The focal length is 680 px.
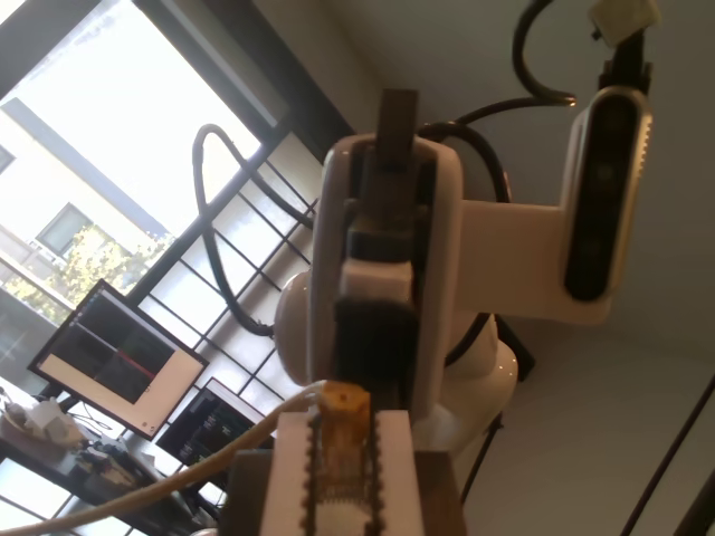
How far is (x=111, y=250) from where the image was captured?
9.863 ft

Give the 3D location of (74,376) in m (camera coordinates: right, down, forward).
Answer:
(-0.875, 0.319, 2.112)

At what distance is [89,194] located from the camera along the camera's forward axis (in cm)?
296.2

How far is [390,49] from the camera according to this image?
10.089ft

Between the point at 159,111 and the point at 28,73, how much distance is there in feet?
1.829

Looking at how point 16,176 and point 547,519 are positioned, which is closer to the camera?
point 16,176

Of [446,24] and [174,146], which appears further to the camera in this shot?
[174,146]

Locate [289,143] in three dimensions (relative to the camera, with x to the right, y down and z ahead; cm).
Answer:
(-35.9, -67.5, 355.1)

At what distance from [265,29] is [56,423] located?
2.055m

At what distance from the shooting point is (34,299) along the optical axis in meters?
2.841

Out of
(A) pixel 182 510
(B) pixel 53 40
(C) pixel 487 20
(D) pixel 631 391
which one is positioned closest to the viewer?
(A) pixel 182 510

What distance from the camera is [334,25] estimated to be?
10.785 feet

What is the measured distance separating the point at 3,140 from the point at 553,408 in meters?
2.982

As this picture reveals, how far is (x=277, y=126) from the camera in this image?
11.167 feet

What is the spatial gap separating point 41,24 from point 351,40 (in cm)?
132.3

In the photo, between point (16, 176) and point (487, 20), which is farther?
point (16, 176)

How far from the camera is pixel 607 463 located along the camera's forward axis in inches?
130.85

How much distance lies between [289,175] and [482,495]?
1969 millimetres

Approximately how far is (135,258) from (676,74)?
226.6 centimetres

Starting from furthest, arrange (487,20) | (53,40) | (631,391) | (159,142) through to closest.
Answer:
1. (631,391)
2. (159,142)
3. (53,40)
4. (487,20)

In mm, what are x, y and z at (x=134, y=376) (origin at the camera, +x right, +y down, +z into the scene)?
(-733, 339, 2238)

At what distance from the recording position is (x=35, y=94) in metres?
2.826

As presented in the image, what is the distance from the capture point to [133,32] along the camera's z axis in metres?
3.027
